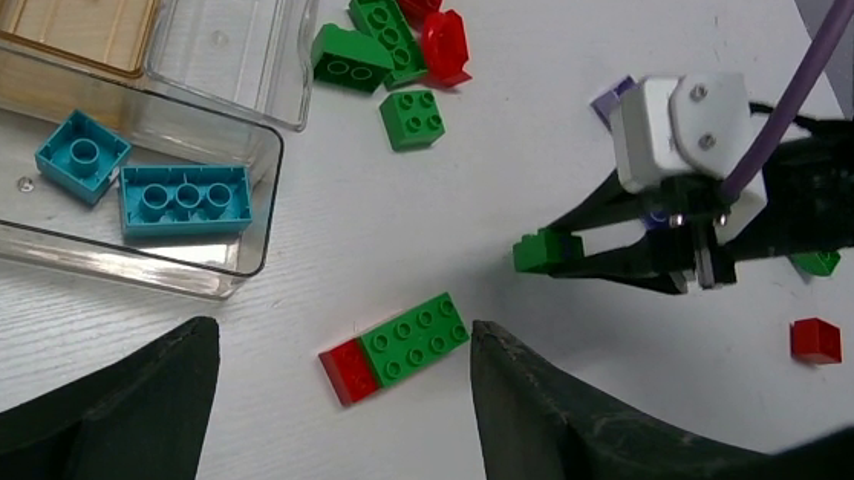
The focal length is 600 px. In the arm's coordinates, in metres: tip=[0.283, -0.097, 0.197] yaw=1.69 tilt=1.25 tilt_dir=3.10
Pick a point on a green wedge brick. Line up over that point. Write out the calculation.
Green wedge brick: at (349, 60)
Where the gripper would land: (202, 401)
Error right in the image ≈ 0.065 m
Error up in the image ≈ 0.206 m
Image right, in the arm's axes = (cos(yaw), sin(yaw)) = (cos(1.69), sin(1.69)) = (-0.119, 0.993)
Image up, in the arm's axes = (-sin(yaw), cos(yaw)) = (-0.993, -0.119)
Move = error right × image right + error up × image up = 0.065 × (-0.119, 0.993) + 0.206 × (-0.993, -0.119) = (-0.212, 0.040) m
New position = tip + move = (0.283, -0.097) + (-0.212, 0.040) = (0.071, -0.057) m
Length of the move = √((-0.212)² + 0.040²) = 0.216 m
Lined up before the move (within 0.02 m)? 0.216 ≥ 0.02, so no
